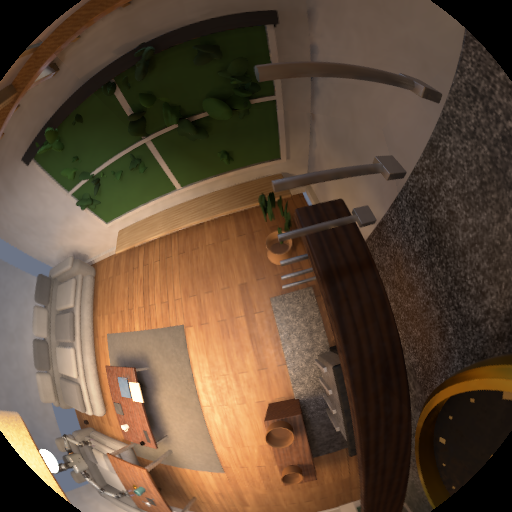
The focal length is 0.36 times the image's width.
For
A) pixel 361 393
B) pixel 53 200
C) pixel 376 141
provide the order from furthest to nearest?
pixel 53 200, pixel 376 141, pixel 361 393

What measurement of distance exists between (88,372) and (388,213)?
463.8cm

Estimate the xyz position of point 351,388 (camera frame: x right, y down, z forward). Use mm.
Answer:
(369, 512, 527)

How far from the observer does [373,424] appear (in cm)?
42.7

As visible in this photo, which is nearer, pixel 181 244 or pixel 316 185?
pixel 316 185

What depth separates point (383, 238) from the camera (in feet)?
2.617

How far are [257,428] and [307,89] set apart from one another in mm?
4198

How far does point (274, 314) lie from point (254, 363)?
0.705 metres

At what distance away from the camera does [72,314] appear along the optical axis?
2197mm

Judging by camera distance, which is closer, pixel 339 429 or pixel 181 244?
pixel 339 429

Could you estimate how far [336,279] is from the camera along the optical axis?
701mm

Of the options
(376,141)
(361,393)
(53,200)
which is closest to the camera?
(361,393)

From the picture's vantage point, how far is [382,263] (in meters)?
0.857

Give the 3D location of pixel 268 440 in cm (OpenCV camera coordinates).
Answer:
(12.0, 176.4, 115.8)

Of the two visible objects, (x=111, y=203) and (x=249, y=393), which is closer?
(x=249, y=393)

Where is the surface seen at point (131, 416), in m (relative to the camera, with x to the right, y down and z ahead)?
(-1.814, 2.339, 1.550)

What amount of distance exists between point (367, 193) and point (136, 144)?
7.972 ft

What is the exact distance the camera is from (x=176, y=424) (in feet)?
5.954

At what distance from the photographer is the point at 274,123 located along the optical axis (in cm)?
176.7

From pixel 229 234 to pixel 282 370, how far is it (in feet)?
6.974

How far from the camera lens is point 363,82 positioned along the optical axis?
77.9 centimetres

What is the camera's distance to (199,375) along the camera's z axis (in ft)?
7.013

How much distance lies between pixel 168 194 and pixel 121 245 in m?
1.225
